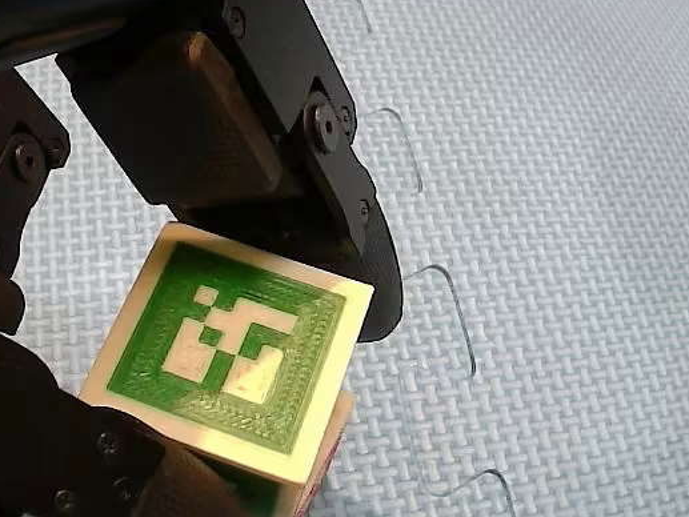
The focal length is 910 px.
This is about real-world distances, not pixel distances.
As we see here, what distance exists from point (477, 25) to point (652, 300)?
0.396ft

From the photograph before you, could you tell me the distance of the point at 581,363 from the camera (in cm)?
22.4

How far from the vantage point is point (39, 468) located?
0.08 m

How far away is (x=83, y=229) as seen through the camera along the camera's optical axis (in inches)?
8.67

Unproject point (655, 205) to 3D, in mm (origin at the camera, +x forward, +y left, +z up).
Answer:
(266, -99, 17)

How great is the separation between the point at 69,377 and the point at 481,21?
19.4 cm

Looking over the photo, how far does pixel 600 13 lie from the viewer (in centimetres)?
33.2

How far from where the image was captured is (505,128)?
0.27 metres

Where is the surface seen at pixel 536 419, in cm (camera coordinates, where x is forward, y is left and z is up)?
(21.1, -4.7, -3.8)

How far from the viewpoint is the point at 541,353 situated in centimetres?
22.3

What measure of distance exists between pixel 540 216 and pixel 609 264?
0.03m

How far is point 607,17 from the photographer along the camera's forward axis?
1.087 ft

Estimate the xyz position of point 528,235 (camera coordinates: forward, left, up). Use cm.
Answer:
(24.7, -5.2, 0.7)

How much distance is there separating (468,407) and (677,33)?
0.709ft

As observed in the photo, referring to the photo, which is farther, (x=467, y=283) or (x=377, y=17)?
(x=377, y=17)

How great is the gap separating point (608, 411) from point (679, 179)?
0.10 metres

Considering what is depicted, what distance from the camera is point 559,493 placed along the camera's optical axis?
0.653 ft

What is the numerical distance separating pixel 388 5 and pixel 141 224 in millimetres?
130

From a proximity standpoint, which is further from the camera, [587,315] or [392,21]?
[392,21]

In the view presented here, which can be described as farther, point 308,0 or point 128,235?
point 308,0

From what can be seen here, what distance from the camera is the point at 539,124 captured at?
0.28 metres
